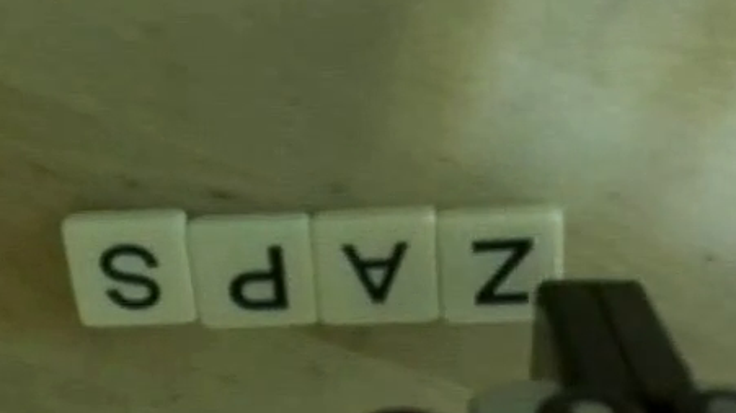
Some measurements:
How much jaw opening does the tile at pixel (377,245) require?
Approximately 0.019 metres.

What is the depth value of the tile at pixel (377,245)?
Approximately 0.184 metres.

